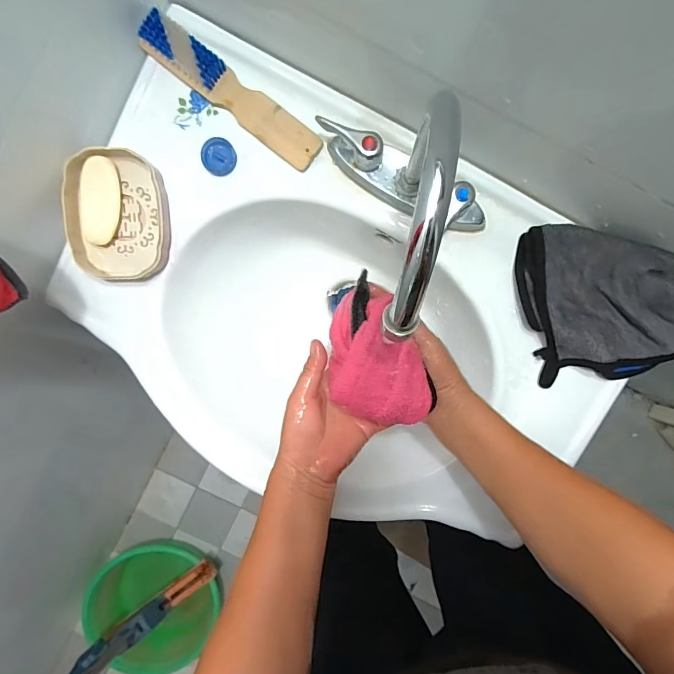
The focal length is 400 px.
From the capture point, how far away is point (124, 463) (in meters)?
1.20

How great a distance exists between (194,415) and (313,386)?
7.57 inches

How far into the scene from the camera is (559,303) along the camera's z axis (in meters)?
0.41

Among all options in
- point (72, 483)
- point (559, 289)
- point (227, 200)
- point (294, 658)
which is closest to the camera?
point (294, 658)

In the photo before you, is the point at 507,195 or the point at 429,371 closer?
the point at 429,371

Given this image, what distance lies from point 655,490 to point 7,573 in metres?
1.73

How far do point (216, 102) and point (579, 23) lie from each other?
0.40 meters

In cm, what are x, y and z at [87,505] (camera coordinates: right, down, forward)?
(-68.1, 46.2, 112.3)

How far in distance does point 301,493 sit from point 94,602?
48.92 inches

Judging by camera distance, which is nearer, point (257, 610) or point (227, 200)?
point (257, 610)

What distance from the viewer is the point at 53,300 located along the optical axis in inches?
18.10

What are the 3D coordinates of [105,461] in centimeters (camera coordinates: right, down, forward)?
(-64.3, 34.8, 114.2)

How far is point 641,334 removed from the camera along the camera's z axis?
15.67 inches

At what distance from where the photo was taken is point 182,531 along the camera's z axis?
1.27 meters

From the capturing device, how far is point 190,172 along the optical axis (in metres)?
0.44

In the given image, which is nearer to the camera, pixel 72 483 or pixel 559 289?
pixel 559 289

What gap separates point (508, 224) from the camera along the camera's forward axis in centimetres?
42.4

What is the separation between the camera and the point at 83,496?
1.10 metres

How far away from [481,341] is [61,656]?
162.5cm

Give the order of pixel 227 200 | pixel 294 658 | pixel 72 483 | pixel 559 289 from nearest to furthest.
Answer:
pixel 294 658
pixel 559 289
pixel 227 200
pixel 72 483

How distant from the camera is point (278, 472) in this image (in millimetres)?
356

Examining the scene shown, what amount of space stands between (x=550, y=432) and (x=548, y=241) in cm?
20.6

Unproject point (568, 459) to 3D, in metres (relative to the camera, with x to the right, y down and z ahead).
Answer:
(0.253, 0.134, 0.428)
